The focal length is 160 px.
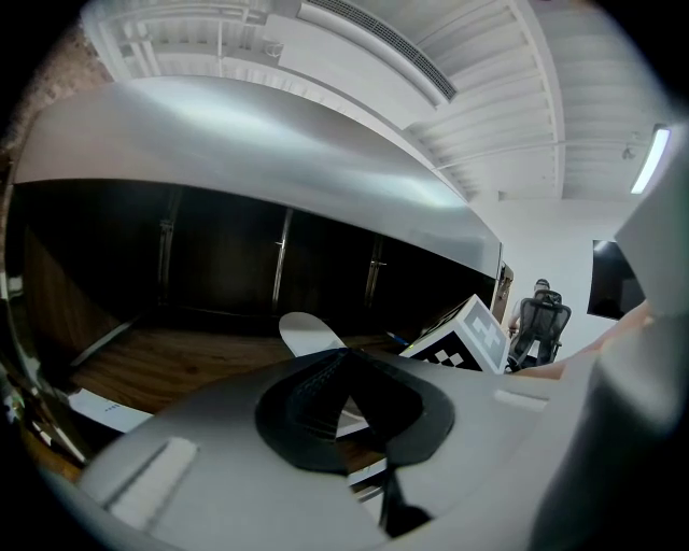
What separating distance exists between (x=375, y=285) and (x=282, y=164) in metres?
0.604

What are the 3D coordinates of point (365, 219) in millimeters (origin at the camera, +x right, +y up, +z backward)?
(14, 35, -105)

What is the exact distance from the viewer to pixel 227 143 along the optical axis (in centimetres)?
6.1

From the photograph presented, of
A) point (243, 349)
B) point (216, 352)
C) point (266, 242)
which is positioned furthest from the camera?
point (266, 242)

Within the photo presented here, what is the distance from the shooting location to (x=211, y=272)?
39.9cm

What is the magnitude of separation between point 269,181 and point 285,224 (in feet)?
1.458

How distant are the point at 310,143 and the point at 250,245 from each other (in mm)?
449

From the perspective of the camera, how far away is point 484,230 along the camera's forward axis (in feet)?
0.639

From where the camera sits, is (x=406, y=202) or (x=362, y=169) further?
(x=406, y=202)

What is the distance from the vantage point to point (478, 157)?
172.1cm

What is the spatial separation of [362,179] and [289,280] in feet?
1.515

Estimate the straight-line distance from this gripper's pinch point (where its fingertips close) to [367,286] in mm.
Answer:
550

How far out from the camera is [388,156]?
0.102m

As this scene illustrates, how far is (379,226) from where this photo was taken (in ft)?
0.365

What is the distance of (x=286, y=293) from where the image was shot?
20.02 inches

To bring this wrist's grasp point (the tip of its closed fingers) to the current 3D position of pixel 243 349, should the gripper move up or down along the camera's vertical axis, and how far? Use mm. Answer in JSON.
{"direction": "down", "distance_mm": 105}

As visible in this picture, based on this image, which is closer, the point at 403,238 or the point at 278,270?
the point at 403,238

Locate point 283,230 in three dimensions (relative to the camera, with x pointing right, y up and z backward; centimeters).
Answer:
(-19.2, 12.8, -48.3)

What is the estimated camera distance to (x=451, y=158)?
1.995 m

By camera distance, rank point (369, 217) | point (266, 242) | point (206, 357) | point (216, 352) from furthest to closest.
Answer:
point (266, 242) > point (216, 352) > point (206, 357) > point (369, 217)

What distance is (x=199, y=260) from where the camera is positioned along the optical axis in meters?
0.380

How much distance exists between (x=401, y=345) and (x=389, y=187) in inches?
17.78

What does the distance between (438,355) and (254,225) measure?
20.56 inches

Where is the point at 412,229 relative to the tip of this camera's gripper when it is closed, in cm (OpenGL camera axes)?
(4.8, 8.8, -1.6)

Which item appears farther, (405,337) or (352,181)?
(405,337)

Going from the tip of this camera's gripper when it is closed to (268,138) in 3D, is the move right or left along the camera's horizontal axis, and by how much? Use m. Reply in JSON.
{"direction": "left", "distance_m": 0.050}

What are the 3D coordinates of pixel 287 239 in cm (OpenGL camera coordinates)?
(-18.0, 10.2, -49.1)
